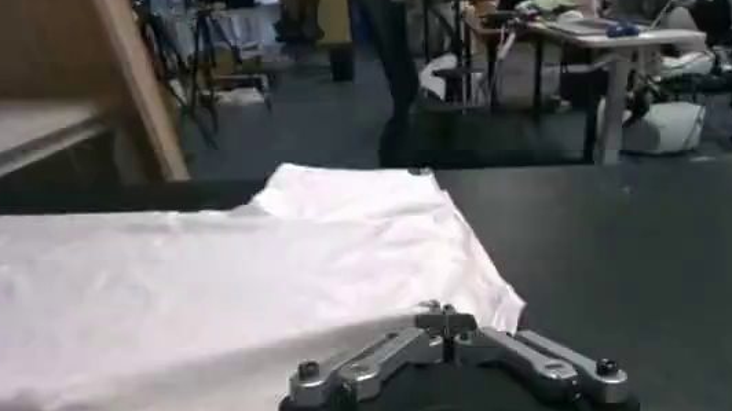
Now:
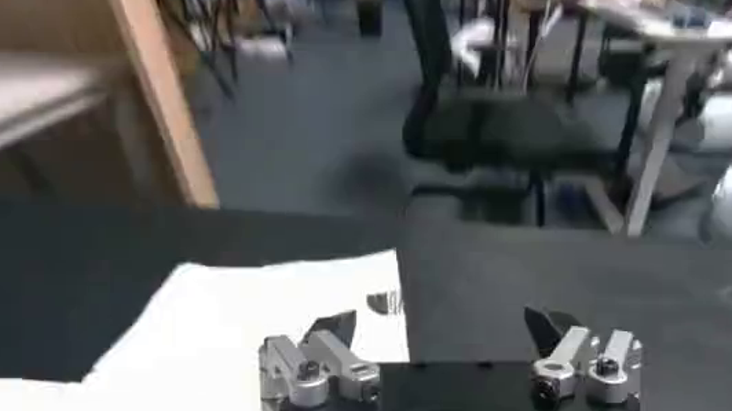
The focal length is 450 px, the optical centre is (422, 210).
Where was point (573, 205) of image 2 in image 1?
hidden
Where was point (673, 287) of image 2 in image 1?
[579, 183]
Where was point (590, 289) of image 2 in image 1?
[517, 189]
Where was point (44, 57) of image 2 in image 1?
[48, 98]
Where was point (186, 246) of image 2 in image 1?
[202, 195]
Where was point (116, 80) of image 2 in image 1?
[114, 114]
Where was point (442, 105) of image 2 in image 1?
[412, 122]
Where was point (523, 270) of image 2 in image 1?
[467, 183]
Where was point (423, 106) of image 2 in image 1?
[395, 125]
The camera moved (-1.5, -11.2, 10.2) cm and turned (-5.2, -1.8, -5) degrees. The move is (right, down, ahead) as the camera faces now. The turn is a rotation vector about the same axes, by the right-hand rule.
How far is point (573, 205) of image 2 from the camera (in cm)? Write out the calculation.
Same point in image 1: hidden, so can't triangulate
Estimated depth ~ 190.2 cm
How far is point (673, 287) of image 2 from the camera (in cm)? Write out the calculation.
Same point in image 1: (579, 183)
Lens distortion: small
With the camera's turn undone = (579, 183) rotated by (5.2, 1.8, 5) degrees = (600, 156)
Disparity in y = 156 - 287 = -131 px
Pixels from centre = 156 - 210 = -54 px
Depth = (focal length * move down - pixels from centre * move ahead) / disparity = (450 * (-11.2) - (-54) * 10.2) / (-131) = (-5040 - (-550.8)) / (-131) = -4489.2 / (-131) = 34.3 cm
